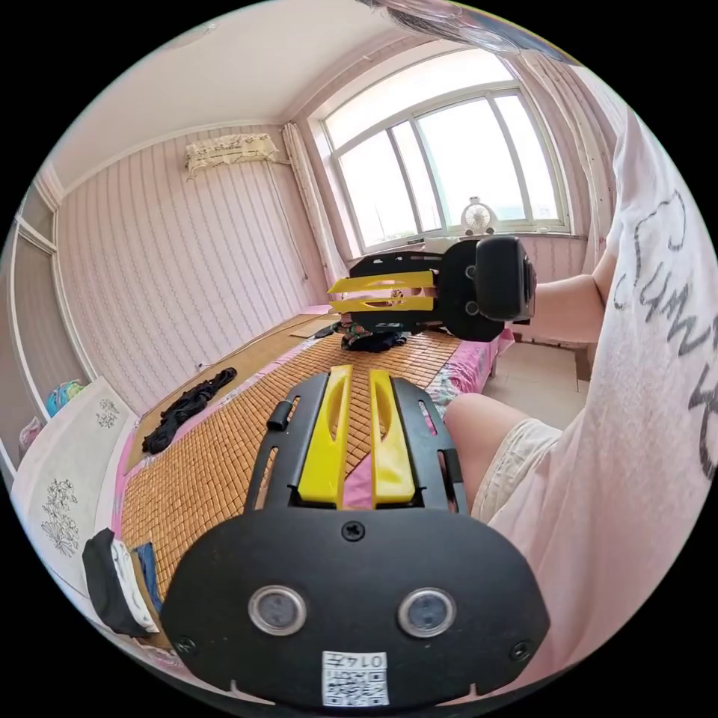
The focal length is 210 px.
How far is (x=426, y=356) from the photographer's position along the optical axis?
3.930ft

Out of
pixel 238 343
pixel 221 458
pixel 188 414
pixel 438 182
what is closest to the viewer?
pixel 221 458

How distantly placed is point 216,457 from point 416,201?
11.335 ft

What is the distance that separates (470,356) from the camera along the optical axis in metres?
1.099

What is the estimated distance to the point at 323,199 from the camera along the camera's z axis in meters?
2.824

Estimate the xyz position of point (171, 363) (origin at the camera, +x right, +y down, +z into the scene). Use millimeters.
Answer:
(-2533, -32, 2126)

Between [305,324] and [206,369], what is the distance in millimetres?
1533

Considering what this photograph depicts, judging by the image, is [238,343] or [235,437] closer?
[235,437]

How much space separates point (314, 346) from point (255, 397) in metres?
0.694

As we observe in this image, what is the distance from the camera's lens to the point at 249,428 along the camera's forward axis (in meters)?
1.083

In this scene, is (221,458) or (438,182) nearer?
(221,458)

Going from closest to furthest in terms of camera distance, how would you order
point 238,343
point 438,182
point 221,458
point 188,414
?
1. point 221,458
2. point 188,414
3. point 438,182
4. point 238,343

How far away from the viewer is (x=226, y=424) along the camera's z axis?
118.4cm

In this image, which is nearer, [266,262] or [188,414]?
[188,414]

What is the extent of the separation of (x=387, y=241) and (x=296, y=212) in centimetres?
166.1

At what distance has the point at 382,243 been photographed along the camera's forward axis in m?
2.906

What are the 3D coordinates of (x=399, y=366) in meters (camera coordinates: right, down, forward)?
(0.214, 0.003, 1.191)

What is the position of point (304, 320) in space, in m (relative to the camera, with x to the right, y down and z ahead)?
(-0.771, -0.613, 2.722)

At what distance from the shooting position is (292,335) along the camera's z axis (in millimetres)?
2332

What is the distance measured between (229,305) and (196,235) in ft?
3.676

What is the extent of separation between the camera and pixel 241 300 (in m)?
2.671

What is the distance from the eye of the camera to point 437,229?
2309 millimetres

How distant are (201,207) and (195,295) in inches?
49.64
